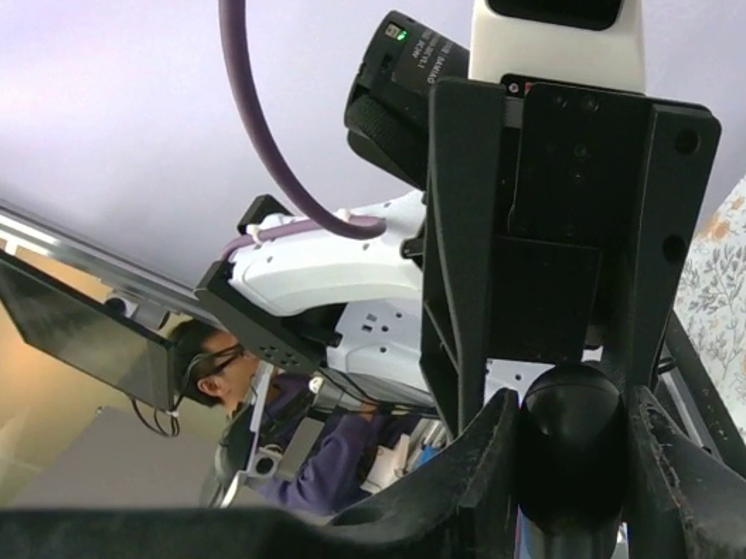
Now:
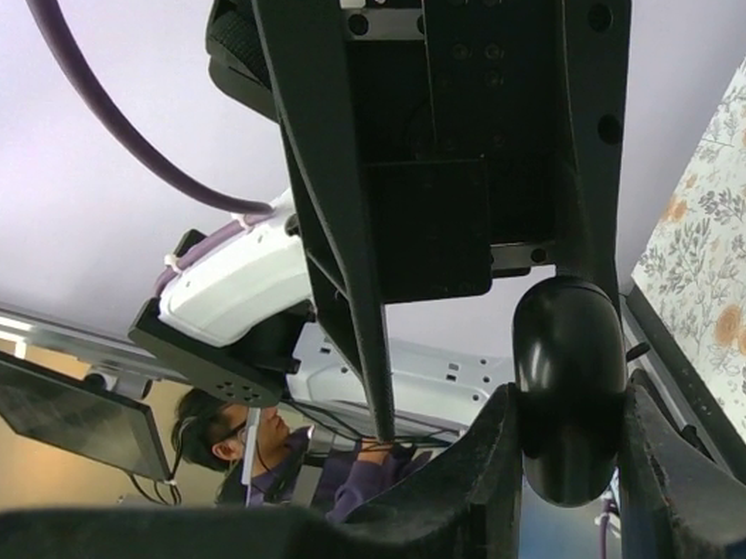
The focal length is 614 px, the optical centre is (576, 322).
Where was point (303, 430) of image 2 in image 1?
[306, 380]
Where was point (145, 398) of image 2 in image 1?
[161, 329]
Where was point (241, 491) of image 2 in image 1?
[248, 438]
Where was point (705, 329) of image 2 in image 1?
[734, 356]
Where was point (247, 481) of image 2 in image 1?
[254, 429]
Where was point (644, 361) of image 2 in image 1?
[666, 376]
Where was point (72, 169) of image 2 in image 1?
[124, 92]
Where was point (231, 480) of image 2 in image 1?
[238, 425]
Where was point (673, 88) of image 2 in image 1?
[733, 106]
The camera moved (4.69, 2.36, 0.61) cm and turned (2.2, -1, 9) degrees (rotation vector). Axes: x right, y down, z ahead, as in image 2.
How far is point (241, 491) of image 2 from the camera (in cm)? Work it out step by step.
Same point in image 1: (248, 438)
Lens distortion: small
With the camera's turn undone = (248, 438) rotated by (-2.2, 1, -9) degrees = (283, 511)
Shift in x = 283 - 241 = 42 px
Pixels from centre = 283 - 576 = -293 px
Depth = (focal length · move right - pixels from centre · move ahead) / shift = (614 · 4.69 - (-293) · 0.61) / 42 = (2879.66 - (-178.73)) / 42 = 3058.39 / 42 = 72.8 cm
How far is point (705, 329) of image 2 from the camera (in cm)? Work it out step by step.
Same point in image 1: (734, 356)
Lens distortion: small
With the camera's turn undone = (734, 356) rotated by (-2.2, 1, -9) degrees = (751, 354)
Shift in x = 751 - 705 = 46 px
Pixels from centre = 751 - 576 = 175 px
Depth = (focal length · move right - pixels from centre · move ahead) / shift = (614 · 4.69 - 175 · 0.61) / 46 = (2879.66 - 106.75) / 46 = 2772.91 / 46 = 60.3 cm
